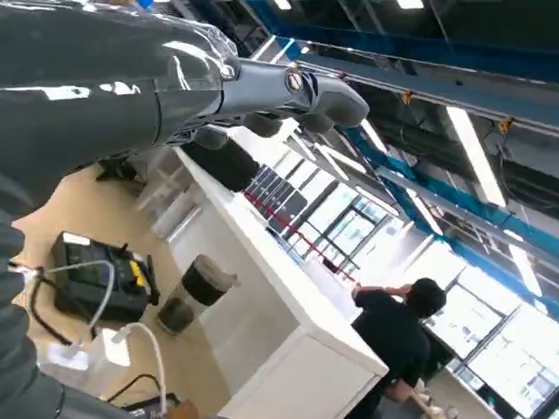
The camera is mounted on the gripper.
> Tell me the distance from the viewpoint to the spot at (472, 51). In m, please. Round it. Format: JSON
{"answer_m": 2.6}
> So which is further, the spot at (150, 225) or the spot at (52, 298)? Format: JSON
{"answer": "spot at (150, 225)"}
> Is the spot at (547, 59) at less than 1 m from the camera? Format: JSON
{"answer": false}
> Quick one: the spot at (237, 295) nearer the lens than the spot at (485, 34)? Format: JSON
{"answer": true}
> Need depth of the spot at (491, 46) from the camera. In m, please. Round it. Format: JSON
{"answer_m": 2.6}
